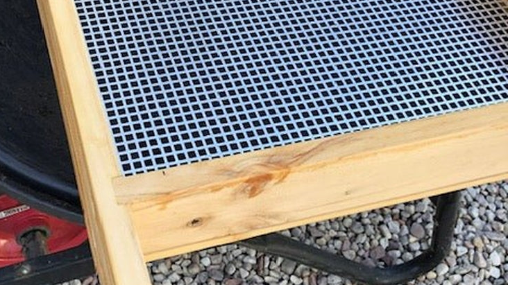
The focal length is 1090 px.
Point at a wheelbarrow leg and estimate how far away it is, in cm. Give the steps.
Location: (366, 270)
Edges: (245, 243), (451, 241)
Span in the image = sqrt((451 - 245)^2 + (243 - 241)^2) = 206 px
Actual span ≈ 35.0 cm
Depth = focal length * actual span / span in the image = 1090 * 35.0 / 206 = 185.2 cm
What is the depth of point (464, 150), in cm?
133.8
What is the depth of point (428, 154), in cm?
132.5
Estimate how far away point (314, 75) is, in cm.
144.6
